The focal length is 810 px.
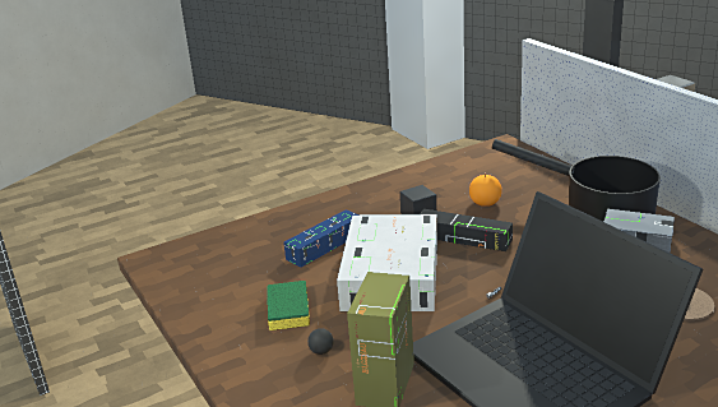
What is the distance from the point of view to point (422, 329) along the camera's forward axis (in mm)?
1307

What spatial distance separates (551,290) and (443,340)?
0.616 ft

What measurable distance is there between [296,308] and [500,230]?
41.1cm

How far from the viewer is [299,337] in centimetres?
131.4

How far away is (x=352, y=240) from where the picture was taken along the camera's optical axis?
1.450 m

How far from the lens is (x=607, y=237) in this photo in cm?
119.2

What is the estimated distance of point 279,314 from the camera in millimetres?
1331

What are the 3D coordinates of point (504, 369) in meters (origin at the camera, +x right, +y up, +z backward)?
(0.213, -0.243, -1.187)

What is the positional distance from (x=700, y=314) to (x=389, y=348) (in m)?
0.538

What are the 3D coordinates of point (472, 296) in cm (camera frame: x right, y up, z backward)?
(19.3, -15.8, -137.8)

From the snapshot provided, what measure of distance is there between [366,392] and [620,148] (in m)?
0.895

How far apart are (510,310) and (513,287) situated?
0.039 meters

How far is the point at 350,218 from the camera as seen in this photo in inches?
61.82

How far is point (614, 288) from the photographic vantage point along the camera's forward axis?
3.863 ft

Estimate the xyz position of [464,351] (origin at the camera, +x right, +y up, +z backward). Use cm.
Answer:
(16.0, -22.4, -123.1)

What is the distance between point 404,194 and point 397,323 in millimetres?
546

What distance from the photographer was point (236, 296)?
56.39 inches

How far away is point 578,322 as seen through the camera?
1223mm
